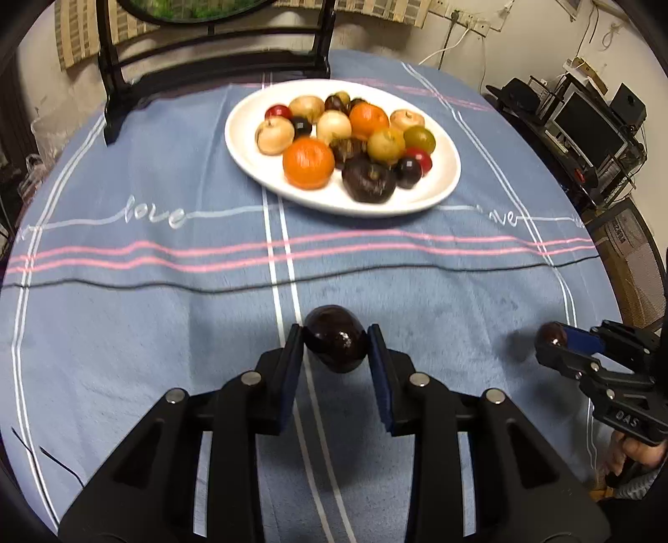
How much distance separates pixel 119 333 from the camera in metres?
0.14

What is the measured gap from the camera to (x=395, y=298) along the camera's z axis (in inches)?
7.53

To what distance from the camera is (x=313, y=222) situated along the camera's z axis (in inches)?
8.34

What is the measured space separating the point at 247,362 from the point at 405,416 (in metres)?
0.12

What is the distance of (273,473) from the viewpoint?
0.383ft

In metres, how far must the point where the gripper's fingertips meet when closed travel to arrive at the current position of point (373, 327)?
0.02

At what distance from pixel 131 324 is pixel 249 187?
0.509ft

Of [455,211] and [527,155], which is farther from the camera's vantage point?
[527,155]

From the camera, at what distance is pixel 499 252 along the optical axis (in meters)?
0.23

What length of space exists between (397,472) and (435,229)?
20.9 centimetres

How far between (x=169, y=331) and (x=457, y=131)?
435mm

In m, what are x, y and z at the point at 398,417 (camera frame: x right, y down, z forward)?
(0.020, 0.046, 0.066)

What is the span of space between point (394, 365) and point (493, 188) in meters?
0.30

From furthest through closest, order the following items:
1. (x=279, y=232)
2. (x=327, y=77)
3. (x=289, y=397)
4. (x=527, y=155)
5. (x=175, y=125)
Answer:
(x=527, y=155) → (x=327, y=77) → (x=175, y=125) → (x=279, y=232) → (x=289, y=397)

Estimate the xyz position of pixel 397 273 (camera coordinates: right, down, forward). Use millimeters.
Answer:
(51, 7, 201)

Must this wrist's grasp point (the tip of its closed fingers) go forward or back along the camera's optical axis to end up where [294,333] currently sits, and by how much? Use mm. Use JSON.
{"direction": "back", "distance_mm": 19}

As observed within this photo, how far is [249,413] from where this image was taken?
0.06m

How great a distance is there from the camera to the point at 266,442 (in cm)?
12.8

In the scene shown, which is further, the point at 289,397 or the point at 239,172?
the point at 239,172

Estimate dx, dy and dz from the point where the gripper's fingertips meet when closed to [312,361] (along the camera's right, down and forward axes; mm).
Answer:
(-14, 29, 31)

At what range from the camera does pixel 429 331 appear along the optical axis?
182 mm

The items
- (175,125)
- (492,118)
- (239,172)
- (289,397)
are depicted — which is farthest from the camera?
(492,118)

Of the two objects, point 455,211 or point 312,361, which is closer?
point 312,361

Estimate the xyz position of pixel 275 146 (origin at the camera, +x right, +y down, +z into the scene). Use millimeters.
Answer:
(-55, -113, 223)

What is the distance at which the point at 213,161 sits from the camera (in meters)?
0.23

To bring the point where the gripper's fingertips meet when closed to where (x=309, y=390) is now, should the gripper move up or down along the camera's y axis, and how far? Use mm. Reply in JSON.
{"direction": "down", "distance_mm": 47}

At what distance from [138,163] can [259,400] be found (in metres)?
0.29
